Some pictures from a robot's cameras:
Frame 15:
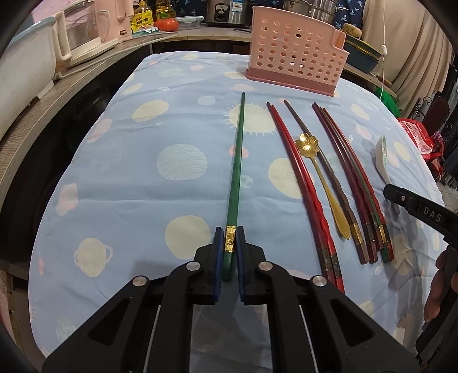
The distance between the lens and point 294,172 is 162 mm.
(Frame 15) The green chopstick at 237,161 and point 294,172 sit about 55 mm from each other.
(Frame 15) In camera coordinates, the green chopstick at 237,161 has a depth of 163 mm.
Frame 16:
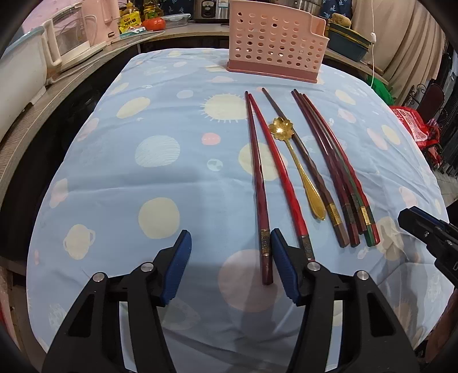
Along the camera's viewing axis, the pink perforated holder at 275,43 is 222 mm out.
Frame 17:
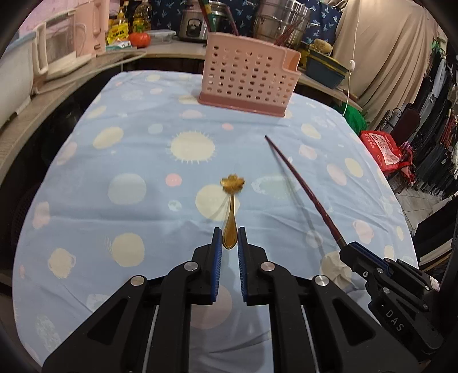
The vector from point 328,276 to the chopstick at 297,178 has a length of 138 mm.
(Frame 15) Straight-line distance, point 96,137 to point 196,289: 227 mm.
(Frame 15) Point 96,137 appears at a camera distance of 179 mm.
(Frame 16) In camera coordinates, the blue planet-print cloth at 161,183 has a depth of 145 mm.
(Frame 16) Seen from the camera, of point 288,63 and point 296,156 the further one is point 288,63.
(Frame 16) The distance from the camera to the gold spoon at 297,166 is 162 mm.
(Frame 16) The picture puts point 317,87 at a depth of 268 mm.
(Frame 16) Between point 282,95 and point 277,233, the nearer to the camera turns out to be point 277,233.
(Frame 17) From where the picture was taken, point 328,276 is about 157 mm away.
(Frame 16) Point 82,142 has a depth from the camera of 175 mm.
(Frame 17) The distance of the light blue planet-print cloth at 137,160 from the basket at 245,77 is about 231 mm.
